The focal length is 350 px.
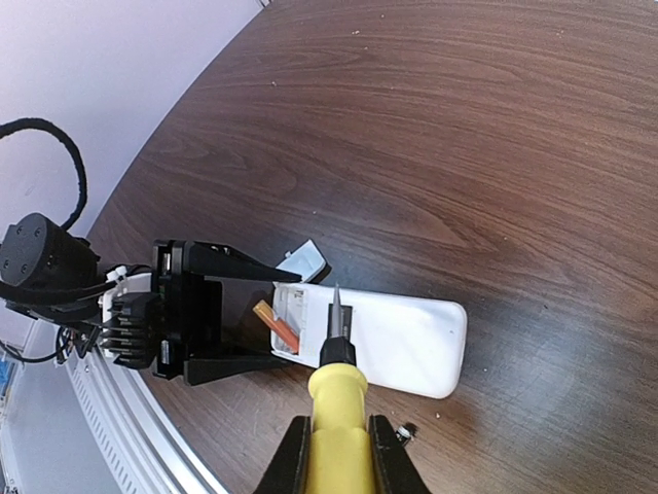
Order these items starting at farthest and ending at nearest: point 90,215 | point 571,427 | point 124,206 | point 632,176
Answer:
point 90,215, point 124,206, point 632,176, point 571,427

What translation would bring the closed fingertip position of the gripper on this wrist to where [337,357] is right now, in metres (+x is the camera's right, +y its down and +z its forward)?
(0.000, -0.018, 0.018)

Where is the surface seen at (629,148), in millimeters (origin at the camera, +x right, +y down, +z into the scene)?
(244, -79, 207)

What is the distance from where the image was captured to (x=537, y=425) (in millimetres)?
170

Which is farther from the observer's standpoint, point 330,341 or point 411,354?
point 411,354

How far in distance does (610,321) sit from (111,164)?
784 mm

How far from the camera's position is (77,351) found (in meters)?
0.406

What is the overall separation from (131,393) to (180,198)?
0.260 meters

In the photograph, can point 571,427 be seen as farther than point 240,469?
No

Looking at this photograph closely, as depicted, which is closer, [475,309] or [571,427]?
[571,427]

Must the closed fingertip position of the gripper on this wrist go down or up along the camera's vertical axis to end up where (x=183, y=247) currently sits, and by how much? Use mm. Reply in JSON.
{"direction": "up", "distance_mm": 53}

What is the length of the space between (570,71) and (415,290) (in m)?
0.270

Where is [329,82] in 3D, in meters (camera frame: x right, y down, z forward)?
(-0.005, -0.202, 0.404)

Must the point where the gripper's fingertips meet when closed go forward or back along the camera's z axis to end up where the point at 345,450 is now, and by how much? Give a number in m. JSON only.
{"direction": "back", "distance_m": 0.020}

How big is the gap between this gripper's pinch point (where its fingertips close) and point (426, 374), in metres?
0.097

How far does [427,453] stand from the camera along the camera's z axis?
0.192 m

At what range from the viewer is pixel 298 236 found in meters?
0.315

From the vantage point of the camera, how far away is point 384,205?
0.949 ft

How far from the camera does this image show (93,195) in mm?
583

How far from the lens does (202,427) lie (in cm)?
27.2

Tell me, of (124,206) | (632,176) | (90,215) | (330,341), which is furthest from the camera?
(90,215)

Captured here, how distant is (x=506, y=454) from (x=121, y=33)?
2.723 ft

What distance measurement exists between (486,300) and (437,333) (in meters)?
0.068

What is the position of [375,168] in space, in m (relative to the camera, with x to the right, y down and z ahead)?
(0.038, -0.070, 0.311)

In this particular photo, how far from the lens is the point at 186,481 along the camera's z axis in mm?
253

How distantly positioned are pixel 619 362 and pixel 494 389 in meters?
0.087

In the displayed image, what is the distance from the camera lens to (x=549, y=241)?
215mm
